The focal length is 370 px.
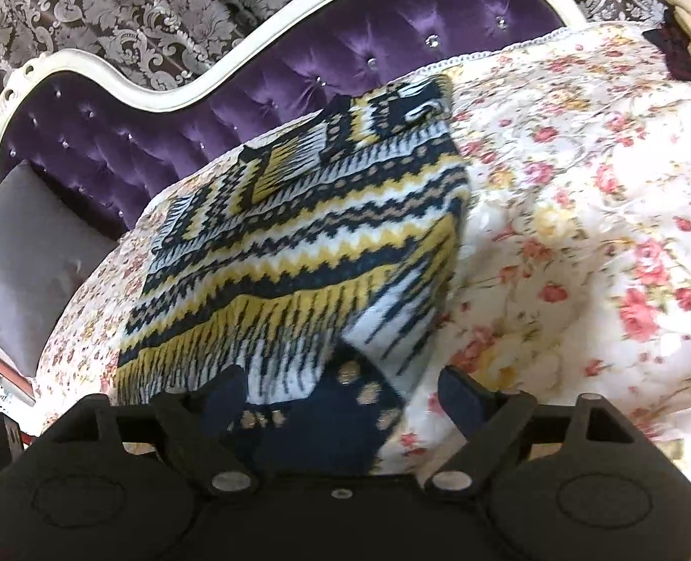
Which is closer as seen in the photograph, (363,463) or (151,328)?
(363,463)

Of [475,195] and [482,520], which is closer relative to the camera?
[482,520]

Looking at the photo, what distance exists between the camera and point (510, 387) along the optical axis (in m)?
0.148

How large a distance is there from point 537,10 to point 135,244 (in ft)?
2.388

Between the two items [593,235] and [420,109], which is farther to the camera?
[420,109]

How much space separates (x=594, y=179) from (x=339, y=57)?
409mm

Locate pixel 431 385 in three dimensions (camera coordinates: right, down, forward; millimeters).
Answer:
(41, 50, 169)

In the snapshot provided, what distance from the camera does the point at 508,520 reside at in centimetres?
4.3

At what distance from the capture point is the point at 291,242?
0.985ft

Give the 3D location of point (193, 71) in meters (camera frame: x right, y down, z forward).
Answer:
(-0.295, -0.409, 0.602)

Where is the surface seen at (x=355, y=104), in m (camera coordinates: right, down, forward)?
(0.013, -0.231, 0.453)

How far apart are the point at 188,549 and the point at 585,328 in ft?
0.548

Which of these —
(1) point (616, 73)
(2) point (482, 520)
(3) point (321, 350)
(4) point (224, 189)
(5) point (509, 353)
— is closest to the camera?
(2) point (482, 520)

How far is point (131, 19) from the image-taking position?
48.9cm

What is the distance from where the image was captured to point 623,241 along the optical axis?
0.508 feet

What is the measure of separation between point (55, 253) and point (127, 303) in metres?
0.359

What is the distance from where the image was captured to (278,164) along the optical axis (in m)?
0.421

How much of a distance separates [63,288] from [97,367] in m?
0.356

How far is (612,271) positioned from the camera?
14.8 cm

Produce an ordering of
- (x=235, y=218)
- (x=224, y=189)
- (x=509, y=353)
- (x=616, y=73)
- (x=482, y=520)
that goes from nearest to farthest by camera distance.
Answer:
(x=482, y=520) → (x=509, y=353) → (x=616, y=73) → (x=235, y=218) → (x=224, y=189)

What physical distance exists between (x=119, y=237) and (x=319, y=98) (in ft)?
1.929

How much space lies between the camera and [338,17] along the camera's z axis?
429mm

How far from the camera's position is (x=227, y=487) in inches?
2.10
